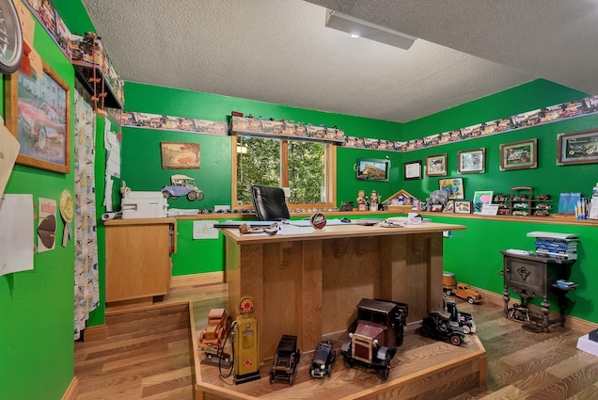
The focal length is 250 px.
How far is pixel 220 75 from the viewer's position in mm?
2929

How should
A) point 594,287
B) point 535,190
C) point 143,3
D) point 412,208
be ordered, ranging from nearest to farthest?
point 143,3 → point 594,287 → point 535,190 → point 412,208

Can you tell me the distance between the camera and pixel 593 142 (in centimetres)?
245

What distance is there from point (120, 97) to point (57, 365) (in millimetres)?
2336

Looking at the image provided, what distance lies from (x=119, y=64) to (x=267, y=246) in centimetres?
262

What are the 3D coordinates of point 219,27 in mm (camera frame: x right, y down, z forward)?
(-651, -1410, 2091)

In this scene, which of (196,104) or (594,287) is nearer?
(594,287)

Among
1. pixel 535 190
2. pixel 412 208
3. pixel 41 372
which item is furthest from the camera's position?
pixel 412 208

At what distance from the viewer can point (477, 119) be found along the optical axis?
11.5ft

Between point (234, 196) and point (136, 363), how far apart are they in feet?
6.95

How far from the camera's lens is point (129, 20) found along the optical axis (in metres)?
2.03

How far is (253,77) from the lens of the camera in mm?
2981

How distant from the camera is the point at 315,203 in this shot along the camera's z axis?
4.16m

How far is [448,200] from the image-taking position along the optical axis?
3824 millimetres

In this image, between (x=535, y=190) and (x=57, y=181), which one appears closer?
(x=57, y=181)

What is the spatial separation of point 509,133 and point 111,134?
447 cm

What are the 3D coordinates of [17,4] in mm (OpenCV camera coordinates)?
(-1111, -771, 1009)

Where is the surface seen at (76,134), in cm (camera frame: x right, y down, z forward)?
(-148, -44, 170)

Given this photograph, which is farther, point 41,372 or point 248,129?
point 248,129

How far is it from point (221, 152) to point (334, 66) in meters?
1.83

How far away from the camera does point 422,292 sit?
7.01ft

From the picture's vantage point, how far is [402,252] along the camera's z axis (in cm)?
201

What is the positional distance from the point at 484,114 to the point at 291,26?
2.88 m
